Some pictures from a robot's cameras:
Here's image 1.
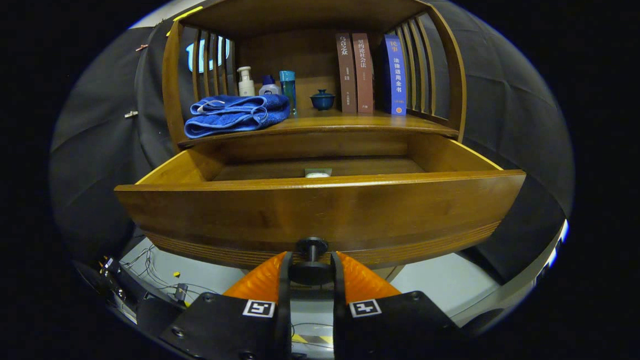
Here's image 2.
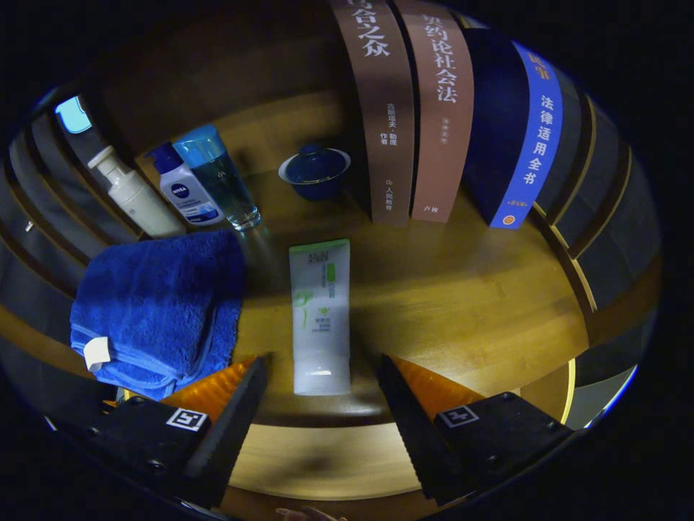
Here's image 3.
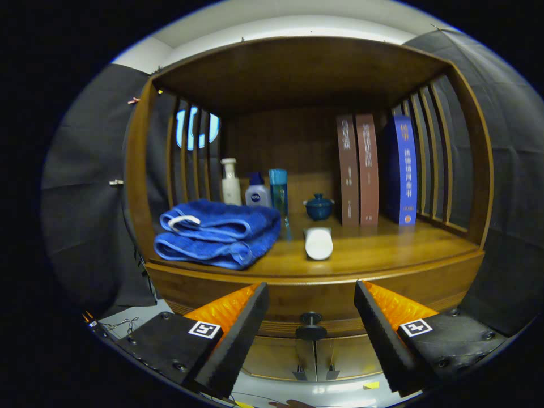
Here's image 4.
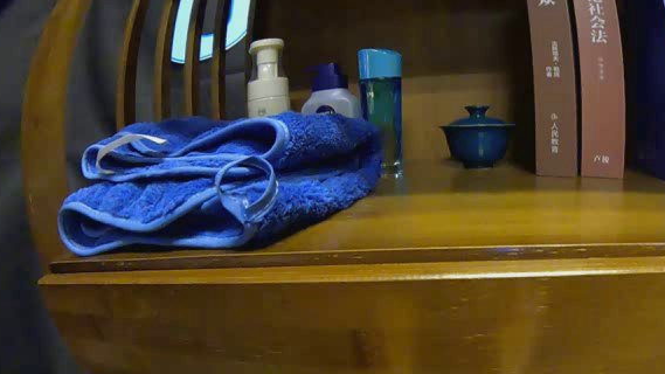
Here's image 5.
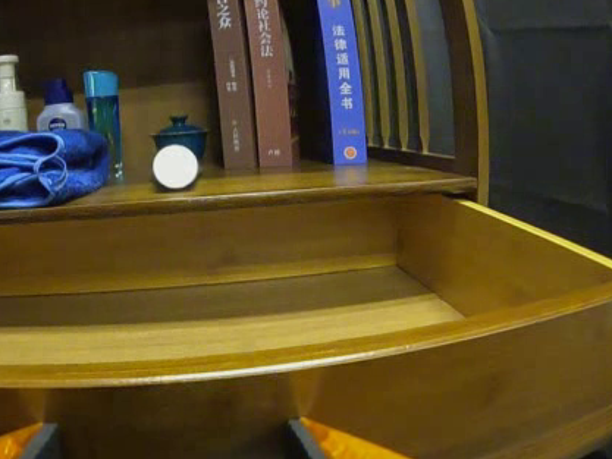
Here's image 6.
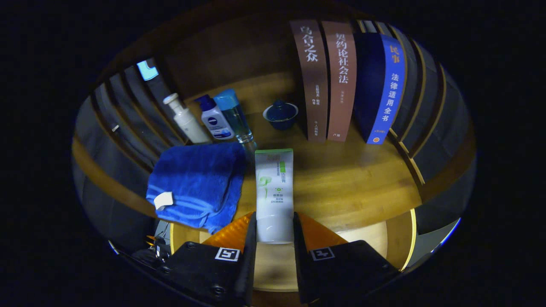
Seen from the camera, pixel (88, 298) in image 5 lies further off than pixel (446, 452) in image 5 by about 10.3 inches.
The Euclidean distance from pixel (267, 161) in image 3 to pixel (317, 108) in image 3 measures 9.2 inches.
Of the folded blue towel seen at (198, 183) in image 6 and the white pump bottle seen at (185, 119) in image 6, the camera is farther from the white pump bottle.
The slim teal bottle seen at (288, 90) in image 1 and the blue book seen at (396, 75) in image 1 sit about 11.1 inches from each other.
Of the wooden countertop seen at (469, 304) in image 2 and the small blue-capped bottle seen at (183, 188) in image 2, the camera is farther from the small blue-capped bottle.
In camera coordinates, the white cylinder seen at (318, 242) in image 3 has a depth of 8.7 inches.
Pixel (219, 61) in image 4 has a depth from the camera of 17.3 inches.
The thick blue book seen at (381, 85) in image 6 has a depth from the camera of 5.1 inches.
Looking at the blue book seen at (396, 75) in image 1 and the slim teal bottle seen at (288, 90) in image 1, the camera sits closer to the blue book.
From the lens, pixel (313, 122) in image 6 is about 9.0 inches away.
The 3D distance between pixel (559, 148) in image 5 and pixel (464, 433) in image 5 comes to 36.2 inches.
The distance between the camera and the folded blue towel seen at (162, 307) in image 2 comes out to 5.0 inches.
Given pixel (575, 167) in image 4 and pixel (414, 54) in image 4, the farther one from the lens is pixel (414, 54) in image 4.
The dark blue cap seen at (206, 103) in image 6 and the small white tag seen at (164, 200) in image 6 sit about 8.9 inches from each other.
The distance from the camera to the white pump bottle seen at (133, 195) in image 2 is 6.6 inches.
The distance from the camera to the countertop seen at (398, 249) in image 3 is 8.3 inches.
